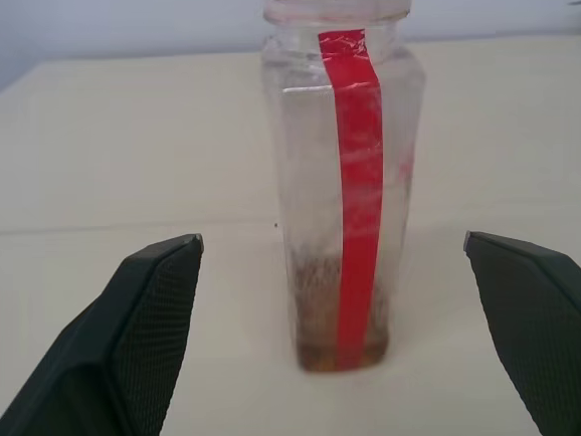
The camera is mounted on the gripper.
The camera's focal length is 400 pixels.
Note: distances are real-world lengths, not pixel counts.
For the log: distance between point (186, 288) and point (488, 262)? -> 0.069m or so.
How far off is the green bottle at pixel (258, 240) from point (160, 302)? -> The camera can't see the green bottle from here.
